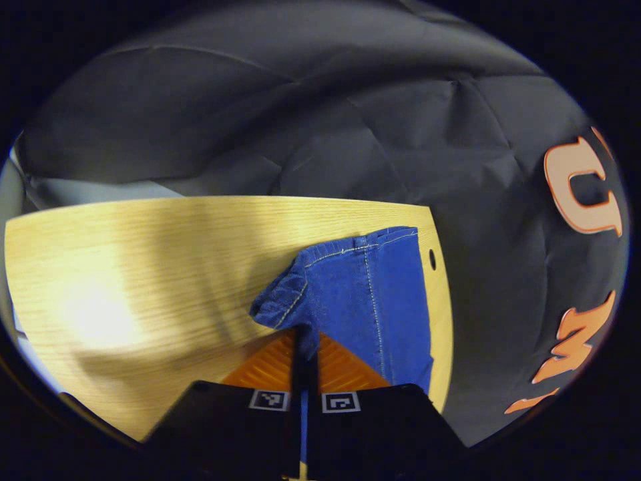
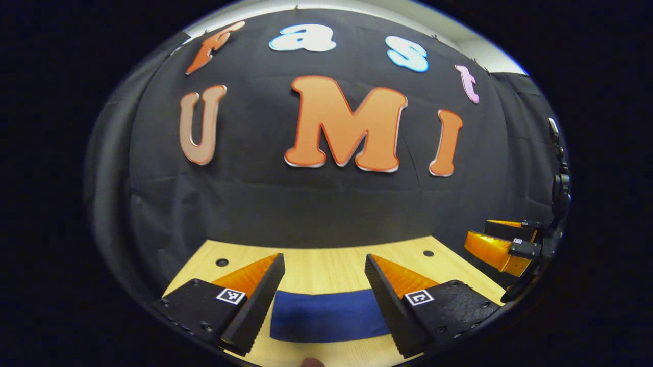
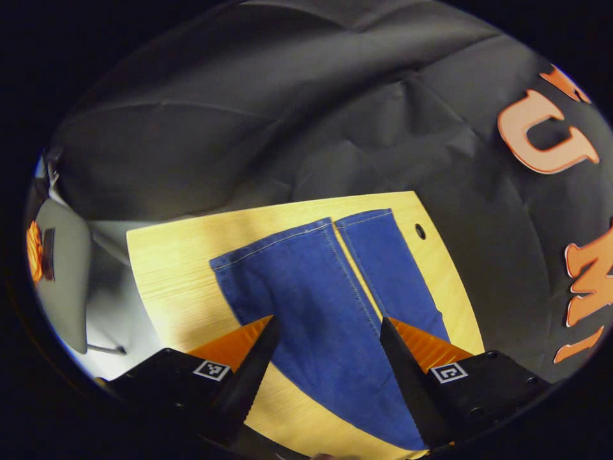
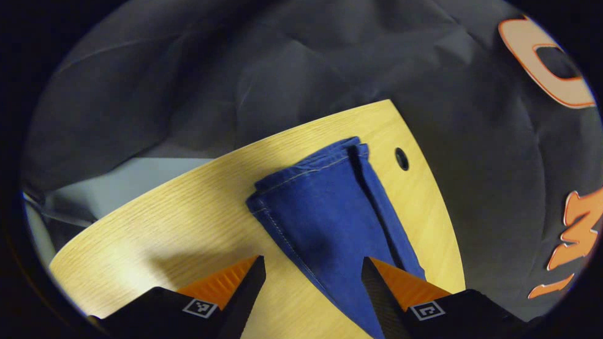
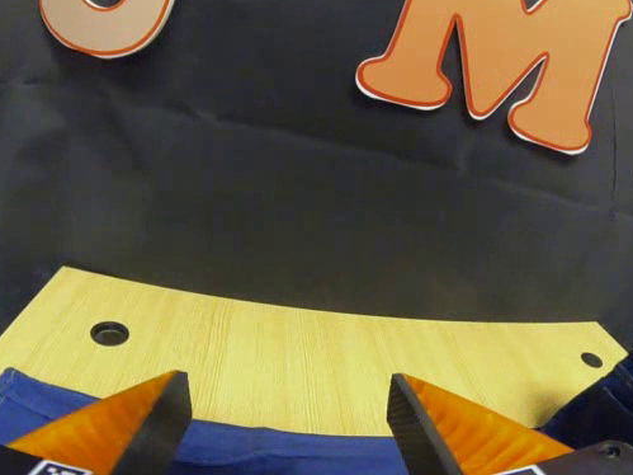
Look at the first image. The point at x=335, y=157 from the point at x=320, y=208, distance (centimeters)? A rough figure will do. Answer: Just about 52cm.
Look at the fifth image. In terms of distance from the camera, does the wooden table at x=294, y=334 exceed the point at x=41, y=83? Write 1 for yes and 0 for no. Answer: 1
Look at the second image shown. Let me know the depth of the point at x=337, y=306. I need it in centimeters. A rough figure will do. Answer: Close to 37cm.
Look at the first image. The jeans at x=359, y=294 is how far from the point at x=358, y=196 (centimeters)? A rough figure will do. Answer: They're about 56cm apart.
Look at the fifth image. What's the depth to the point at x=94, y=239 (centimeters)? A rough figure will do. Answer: Approximately 62cm.
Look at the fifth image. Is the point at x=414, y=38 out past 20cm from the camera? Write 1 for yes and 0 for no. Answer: 1
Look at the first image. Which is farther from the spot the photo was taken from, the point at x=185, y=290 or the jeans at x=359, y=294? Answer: The jeans at x=359, y=294 is the farther one.
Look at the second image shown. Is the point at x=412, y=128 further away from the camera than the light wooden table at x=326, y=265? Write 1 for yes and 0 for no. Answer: 0
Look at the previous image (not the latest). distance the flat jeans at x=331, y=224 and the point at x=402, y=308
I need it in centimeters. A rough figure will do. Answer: I get 17cm.
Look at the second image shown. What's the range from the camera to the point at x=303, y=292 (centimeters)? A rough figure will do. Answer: The depth is 43cm.
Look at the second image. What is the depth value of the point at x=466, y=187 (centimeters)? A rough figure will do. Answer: Somewhere near 67cm.
